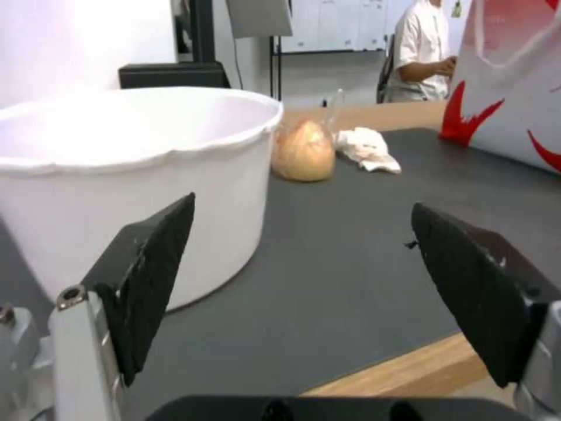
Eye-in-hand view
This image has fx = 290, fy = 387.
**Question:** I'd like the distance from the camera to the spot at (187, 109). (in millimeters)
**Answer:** About 332 millimeters.

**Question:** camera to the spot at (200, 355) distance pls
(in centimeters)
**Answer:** The spot at (200, 355) sits about 18.0 centimeters away.

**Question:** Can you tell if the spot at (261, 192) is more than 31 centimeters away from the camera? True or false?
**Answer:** false

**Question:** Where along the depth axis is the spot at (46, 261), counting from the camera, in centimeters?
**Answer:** The spot at (46, 261) sits about 18.0 centimeters away.

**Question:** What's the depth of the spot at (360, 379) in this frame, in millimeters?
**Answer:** Somewhere near 171 millimeters.

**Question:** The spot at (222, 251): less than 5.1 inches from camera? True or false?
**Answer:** false

